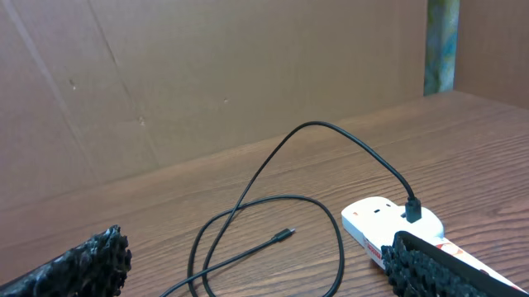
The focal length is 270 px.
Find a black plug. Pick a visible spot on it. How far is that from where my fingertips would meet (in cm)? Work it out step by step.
Where the fingertips would meet: at (261, 245), depth ≈ 9.5 cm
Black plug: at (414, 214), depth ≈ 25.9 cm
Forward = object depth - fingertip depth = 25.9 - 9.5 = 16.4 cm
Right of the fingertips ≈ 14.9 cm
Down from the fingertips ≈ 3.1 cm
Total distance = √(forward² + right² + down²) = √(16.4² + 14.9² + 3.1²) = 22.4 cm
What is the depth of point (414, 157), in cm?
43.6
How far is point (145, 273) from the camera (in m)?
0.346
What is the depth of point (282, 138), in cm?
62.0
